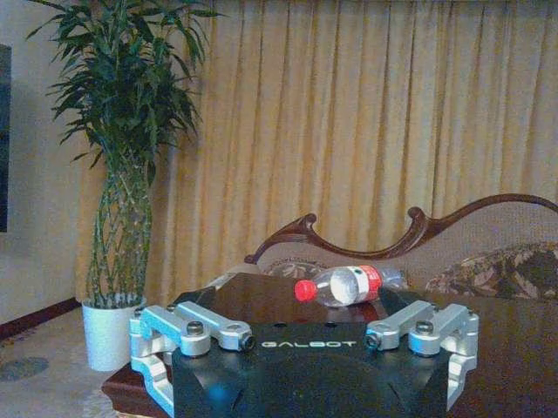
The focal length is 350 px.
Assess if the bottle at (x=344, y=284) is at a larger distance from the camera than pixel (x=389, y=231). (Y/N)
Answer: N
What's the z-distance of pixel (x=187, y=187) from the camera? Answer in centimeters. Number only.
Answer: 249.9
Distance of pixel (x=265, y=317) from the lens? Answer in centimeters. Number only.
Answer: 47.6
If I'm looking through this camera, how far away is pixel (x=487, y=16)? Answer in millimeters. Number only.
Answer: 2255
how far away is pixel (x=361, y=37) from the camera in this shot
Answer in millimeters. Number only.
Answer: 2325
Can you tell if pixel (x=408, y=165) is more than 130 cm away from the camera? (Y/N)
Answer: Y
